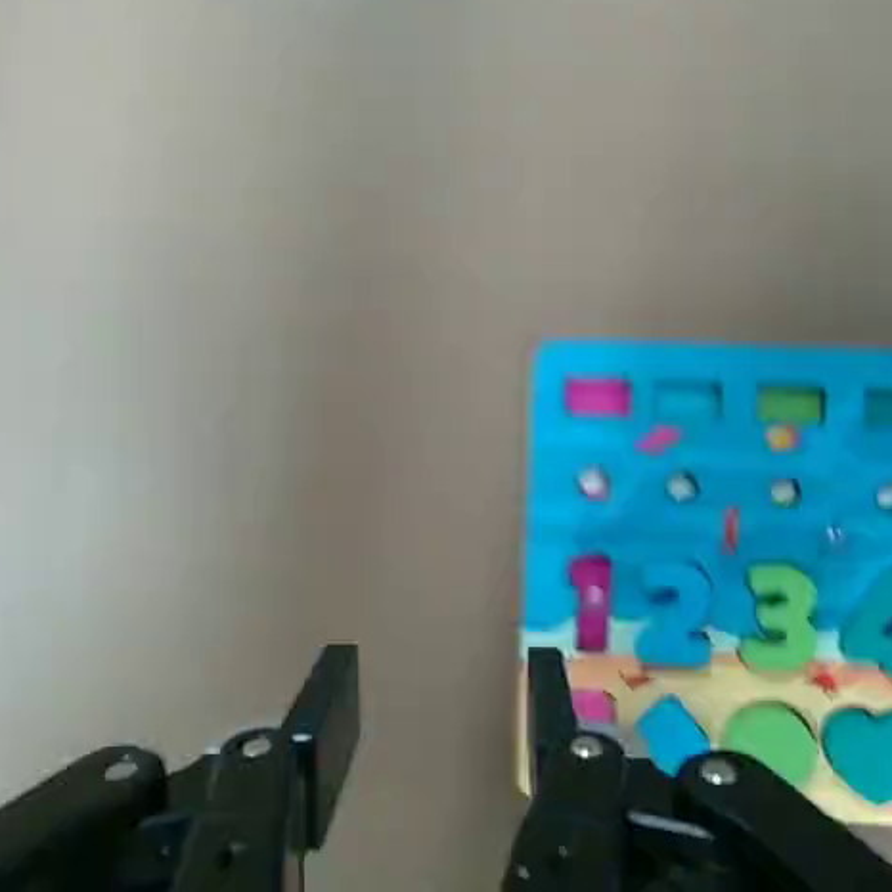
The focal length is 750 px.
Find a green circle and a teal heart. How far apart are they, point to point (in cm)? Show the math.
Green circle: at (772, 743), depth: about 27.9 cm
Teal heart: at (877, 755), depth: about 27.5 cm
Gap in the image plane: about 3.9 cm
Depth gap = 27.9 - 27.5 = 0.4 cm
Straight-line distance = sqrt(gap in the image plane^2 + depth gap^2) = sqrt(3.9^2 + 0.4^2) = 3.9 cm
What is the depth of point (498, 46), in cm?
27.8
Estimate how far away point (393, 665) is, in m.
0.296
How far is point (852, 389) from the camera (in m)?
0.272
